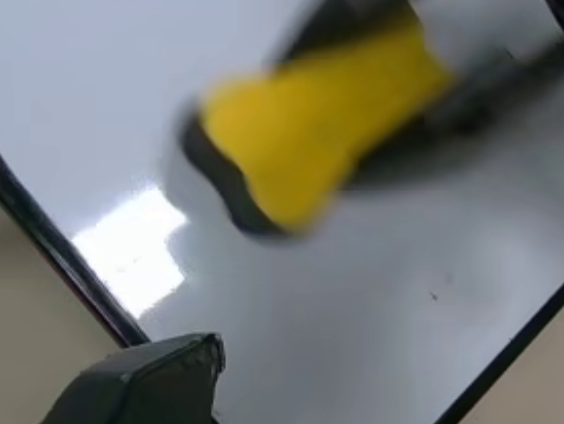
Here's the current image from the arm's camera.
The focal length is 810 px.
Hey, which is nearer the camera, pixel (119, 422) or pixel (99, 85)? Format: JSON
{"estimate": "pixel (119, 422)"}
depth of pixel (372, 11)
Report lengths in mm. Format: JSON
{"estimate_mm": 182}
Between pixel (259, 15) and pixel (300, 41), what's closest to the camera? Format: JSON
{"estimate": "pixel (300, 41)"}
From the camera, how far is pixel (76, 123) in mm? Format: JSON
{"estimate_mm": 196}
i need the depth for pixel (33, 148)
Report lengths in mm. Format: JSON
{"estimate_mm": 191}
